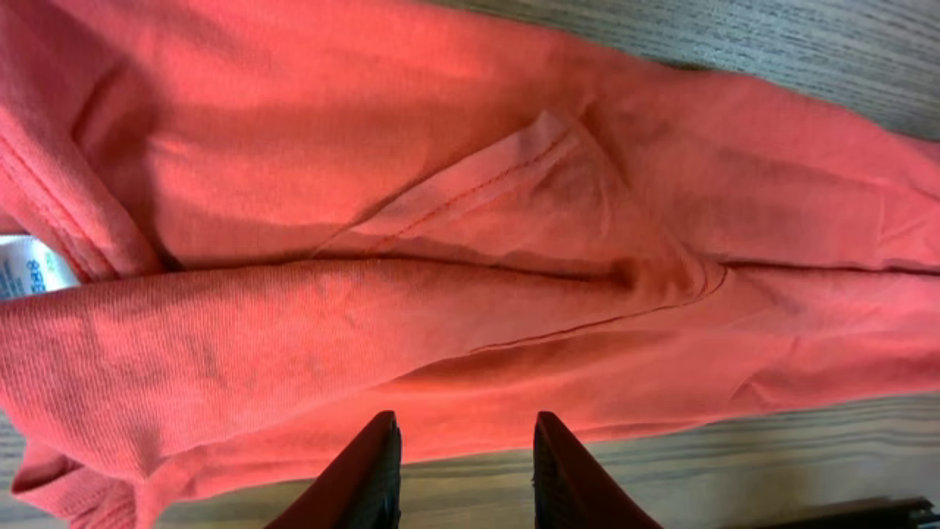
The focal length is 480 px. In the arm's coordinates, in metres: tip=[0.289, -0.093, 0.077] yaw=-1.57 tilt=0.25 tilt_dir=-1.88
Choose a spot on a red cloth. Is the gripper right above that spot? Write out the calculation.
Red cloth: at (397, 206)
Where the gripper would land: (410, 241)
Error right in the picture ≈ -0.003 m
Error up in the picture ≈ 0.014 m
Picture right, in the arm's axes = (cos(yaw), sin(yaw)) = (cos(-1.57), sin(-1.57)) = (0.001, -1.000)
Picture up, in the arm's axes = (-sin(yaw), cos(yaw)) = (1.000, 0.001)
Move = error right × picture right + error up × picture up = -0.003 × (0.001, -1.000) + 0.014 × (1.000, 0.001) = (0.014, 0.003) m
Target = tip + move = (0.289, -0.093) + (0.014, 0.003) = (0.303, -0.090) m
Distance to move = √(0.014² + 0.003²) = 0.014 m
Lined up (within 0.02 m)? 0.014 < 0.02, so yes
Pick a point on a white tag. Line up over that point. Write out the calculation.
White tag: at (34, 269)
Where the gripper would land: (410, 241)
Error right in the picture ≈ -0.110 m
Error up in the picture ≈ 0.007 m (measured in the arm's xy plane; from this camera angle, the point appears below the landing spot)
Picture right, in the arm's axes = (cos(yaw), sin(yaw)) = (cos(-1.57), sin(-1.57)) = (0.001, -1.000)
Picture up, in the arm's axes = (-sin(yaw), cos(yaw)) = (1.000, 0.001)
Move = error right × picture right + error up × picture up = -0.110 × (0.001, -1.000) + 0.007 × (1.000, 0.001) = (0.007, 0.110) m
Target = tip + move = (0.289, -0.093) + (0.007, 0.110) = (0.296, 0.017) m
Distance to move = √(0.007² + 0.110²) = 0.110 m
Lined up before the move (within 0.02 m)? 0.110 ≥ 0.02, so no
